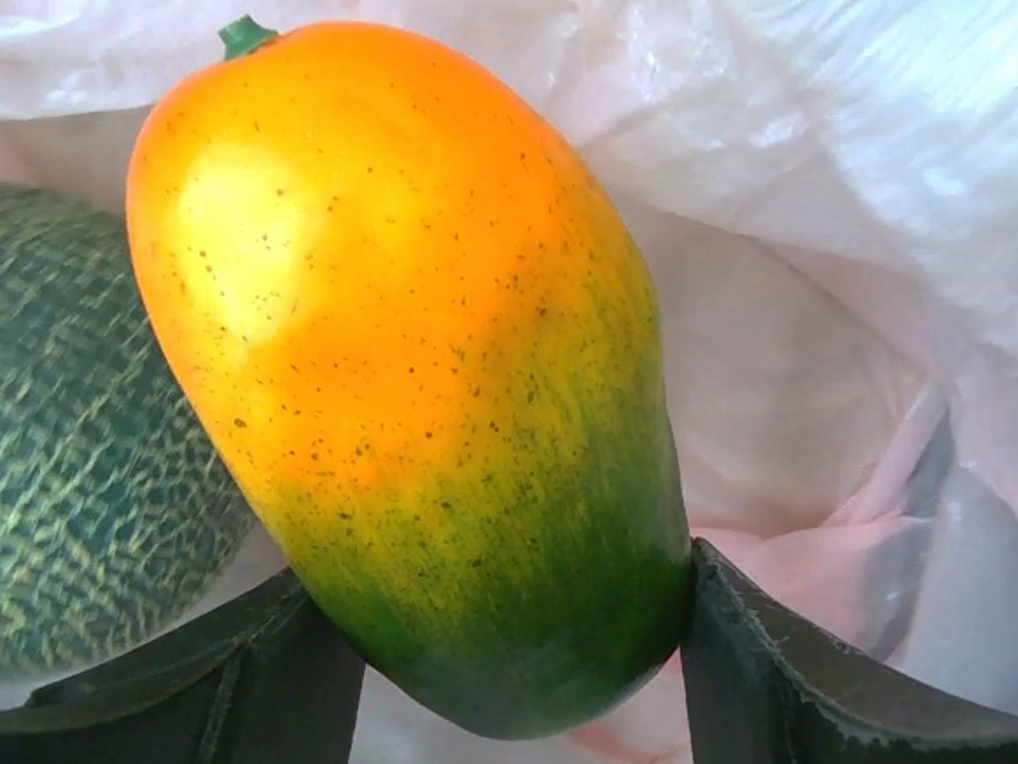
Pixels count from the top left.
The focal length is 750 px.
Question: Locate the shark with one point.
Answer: No shark in this image

Question: Find an orange-green fruit. Give the pixel, then the depth in m.
Answer: (410, 350), 0.082 metres

